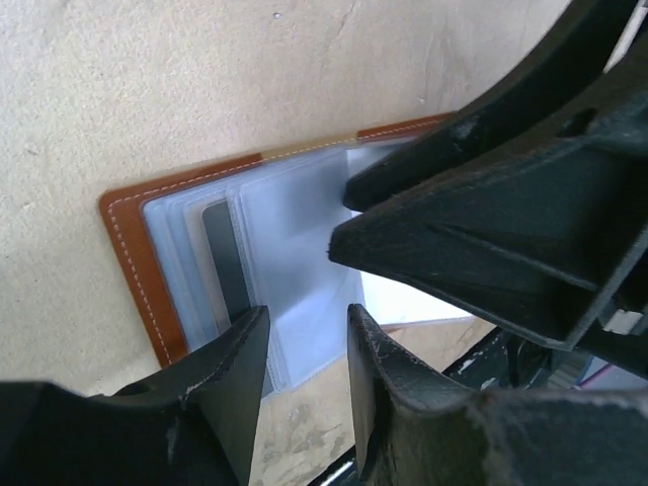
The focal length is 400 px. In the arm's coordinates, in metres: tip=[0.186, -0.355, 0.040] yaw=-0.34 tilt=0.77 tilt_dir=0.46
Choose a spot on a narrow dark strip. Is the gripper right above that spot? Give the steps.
Narrow dark strip: pixel (228, 265)
Spot straight below the gripper: (279, 292)
Error right in the image ≈ -0.021 m
Error up in the image ≈ 0.017 m
Image right, in the arm's axes = (cos(yaw), sin(yaw)) = (cos(-0.34), sin(-0.34)) = (0.943, -0.333)
Image up, in the arm's axes = (-sin(yaw), cos(yaw)) = (0.333, 0.943)
Move = error right * image right + error up * image up = -0.021 * (0.943, -0.333) + 0.017 * (0.333, 0.943) = (-0.014, 0.023) m
New position = tip + move = (0.186, -0.355) + (-0.014, 0.023) = (0.172, -0.332) m
Length of the move = sqrt((-0.014)^2 + 0.023^2) = 0.027 m
Lined up (within 0.02 m)? 0.027 >= 0.02, so no
